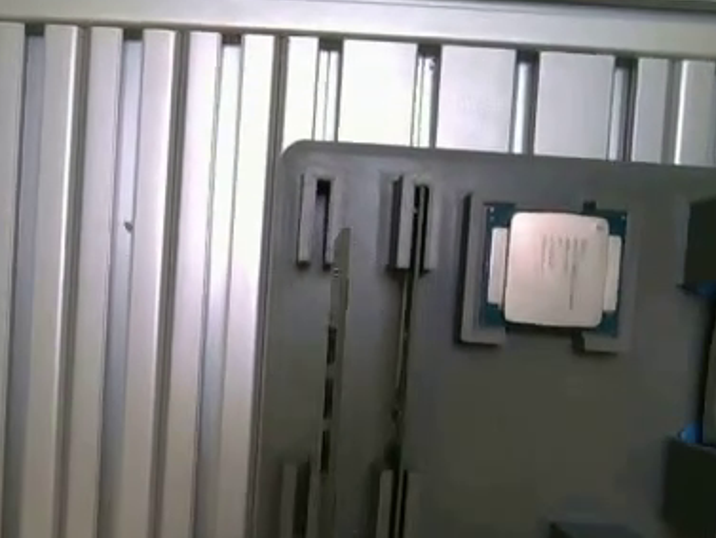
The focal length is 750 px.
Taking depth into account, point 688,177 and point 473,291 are 9.8 centimetres apart.
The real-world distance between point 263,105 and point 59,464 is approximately 16.9 centimetres.
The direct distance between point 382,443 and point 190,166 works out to 13.6 centimetres.
